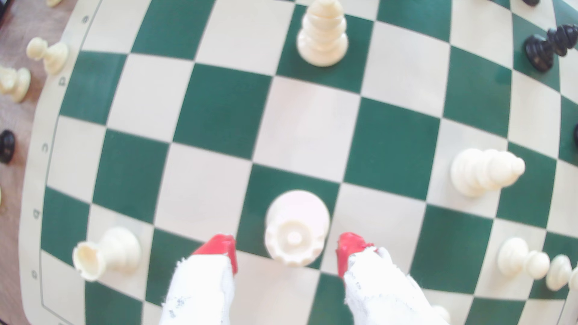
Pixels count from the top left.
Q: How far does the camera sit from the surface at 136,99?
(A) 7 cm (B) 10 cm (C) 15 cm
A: C
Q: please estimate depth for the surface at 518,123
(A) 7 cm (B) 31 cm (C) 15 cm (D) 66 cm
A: C
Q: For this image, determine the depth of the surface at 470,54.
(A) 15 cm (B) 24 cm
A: A
